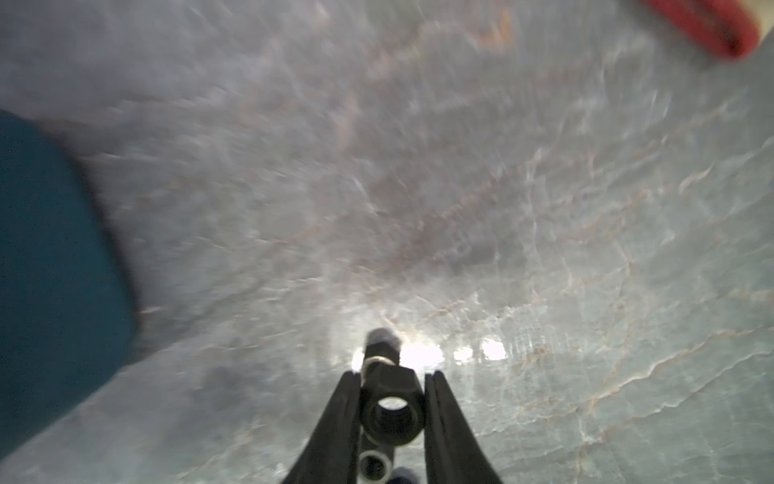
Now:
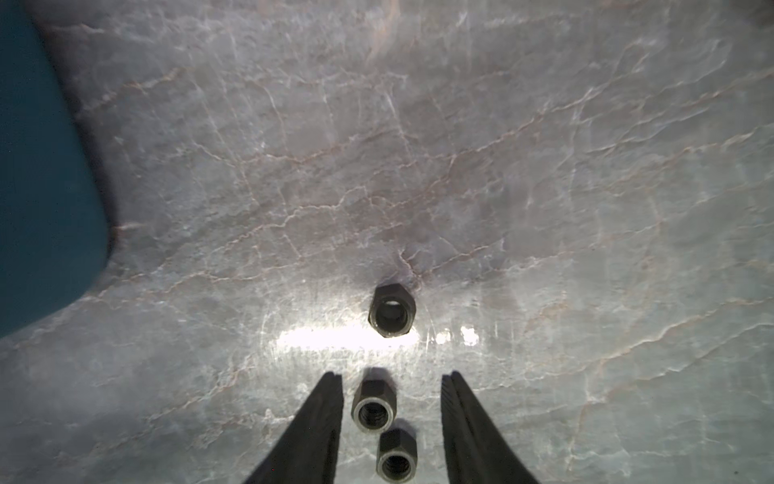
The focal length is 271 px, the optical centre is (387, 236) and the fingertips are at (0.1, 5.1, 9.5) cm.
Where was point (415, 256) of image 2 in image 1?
[396, 315]
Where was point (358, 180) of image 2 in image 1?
[338, 253]
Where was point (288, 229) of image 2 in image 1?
[281, 301]
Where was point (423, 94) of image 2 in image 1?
[387, 173]
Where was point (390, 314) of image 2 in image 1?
[379, 369]
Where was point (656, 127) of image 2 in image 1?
[609, 176]
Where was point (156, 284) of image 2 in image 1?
[176, 357]
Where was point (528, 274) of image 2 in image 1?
[505, 323]
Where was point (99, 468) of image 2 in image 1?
out of view
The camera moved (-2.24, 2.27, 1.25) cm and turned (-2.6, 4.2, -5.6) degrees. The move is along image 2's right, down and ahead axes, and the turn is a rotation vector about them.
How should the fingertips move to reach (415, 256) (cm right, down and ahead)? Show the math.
In image 1: (396, 315)
Lens distortion: small
Without the rotation = (396, 315) rotated by (2.6, -4.2, 5.6) degrees = (369, 301)
Parallax in x = 369 - 415 = -46 px
Pixels from centre = 369 - 387 = -18 px
Depth = (focal length × move right - pixels from centre × move ahead) / parallax = (271 × (-2.24) - (-18) × 1.25) / (-46) = (-607.04 - (-22.5)) / (-46) = -584.54 / (-46) = 12.7 cm
Right of the camera = (x - centre x) × depth / focal length = (415 - 387) × 12.7 / 271 = 1.3 cm
Down from the camera = (y - centre y) × depth / focal length = (256 - 236) × 12.7 / 271 = 0.9 cm
Offset = (right, down, depth) - fingertips = (1.3, 0.9, 12.7) - (0.1, 5.1, 9.5) = (1.2, -4.2, 3.2) cm
Between the fingers? no
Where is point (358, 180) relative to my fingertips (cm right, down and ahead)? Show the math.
In image 1: (338, 253)
Lens distortion: small, but non-square pixels can throw off triangulation
Depth by eye ≈ 12.4 cm
Right of the camera ≈ -1.3 cm
Down from the camera ≈ -2.4 cm
Offset = (right, down, depth) - fingertips = (-1.3, -2.4, 12.4) - (0.1, 5.1, 9.5) = (-1.4, -7.5, 2.9) cm
Between the fingers? no
